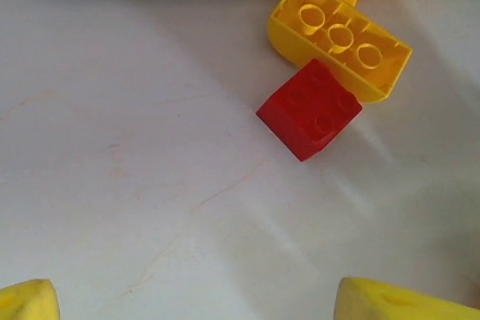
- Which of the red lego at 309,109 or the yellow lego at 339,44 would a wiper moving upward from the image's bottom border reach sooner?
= the red lego
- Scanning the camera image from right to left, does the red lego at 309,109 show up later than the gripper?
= no
